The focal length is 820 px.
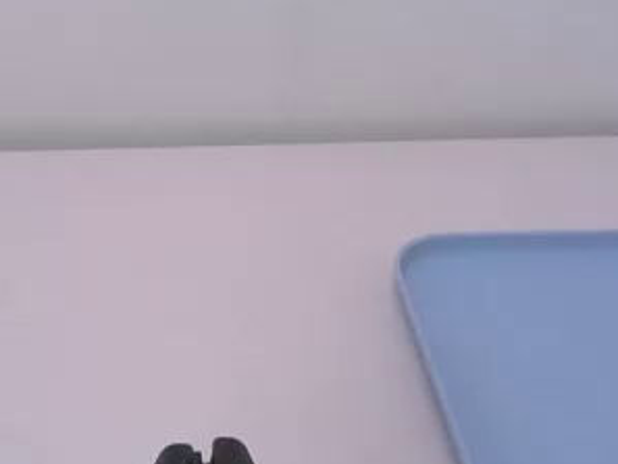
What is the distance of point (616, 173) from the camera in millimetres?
565

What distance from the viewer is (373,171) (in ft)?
1.81

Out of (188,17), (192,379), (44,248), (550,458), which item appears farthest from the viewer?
(188,17)

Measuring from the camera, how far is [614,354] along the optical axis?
0.41 m

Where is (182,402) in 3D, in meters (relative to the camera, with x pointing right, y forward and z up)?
(-0.058, 0.371, -0.077)

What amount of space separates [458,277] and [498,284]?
0.81 inches

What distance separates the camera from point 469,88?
1.994 ft

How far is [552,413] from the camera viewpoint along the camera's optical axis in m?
0.38

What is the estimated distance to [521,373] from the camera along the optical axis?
1.309 ft

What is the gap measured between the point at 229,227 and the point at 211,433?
0.16m

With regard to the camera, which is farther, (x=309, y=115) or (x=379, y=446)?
(x=309, y=115)

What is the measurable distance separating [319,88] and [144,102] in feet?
0.41

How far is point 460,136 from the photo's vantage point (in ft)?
2.06

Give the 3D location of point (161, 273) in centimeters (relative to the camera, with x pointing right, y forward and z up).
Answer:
(-8.2, 44.7, -2.3)

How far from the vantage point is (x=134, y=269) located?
44.9cm

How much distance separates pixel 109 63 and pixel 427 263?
0.857 ft

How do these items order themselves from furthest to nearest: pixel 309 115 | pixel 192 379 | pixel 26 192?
pixel 309 115 > pixel 26 192 > pixel 192 379

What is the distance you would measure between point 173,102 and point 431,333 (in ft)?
0.88

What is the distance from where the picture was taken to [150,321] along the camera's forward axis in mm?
415

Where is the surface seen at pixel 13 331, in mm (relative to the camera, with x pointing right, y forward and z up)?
(-150, 401, -51)

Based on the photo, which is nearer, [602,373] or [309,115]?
[602,373]

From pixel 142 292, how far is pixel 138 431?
3.83 inches

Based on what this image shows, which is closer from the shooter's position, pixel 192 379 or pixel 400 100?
pixel 192 379
